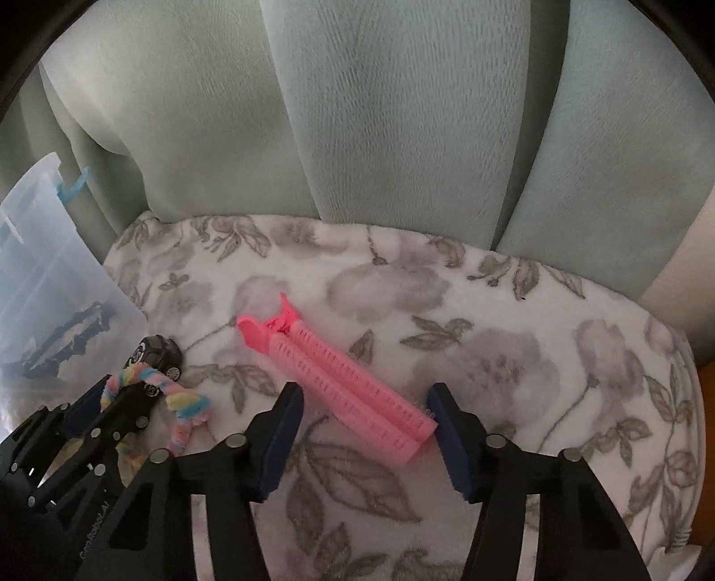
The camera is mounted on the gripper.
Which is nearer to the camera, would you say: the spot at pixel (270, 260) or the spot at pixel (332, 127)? I'd say the spot at pixel (332, 127).
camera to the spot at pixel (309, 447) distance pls That's 11.6cm.
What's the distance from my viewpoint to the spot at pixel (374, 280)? Depth: 16.3cm.
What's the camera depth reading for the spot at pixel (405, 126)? 9.4cm from the camera.
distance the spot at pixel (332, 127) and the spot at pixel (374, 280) 9.0cm
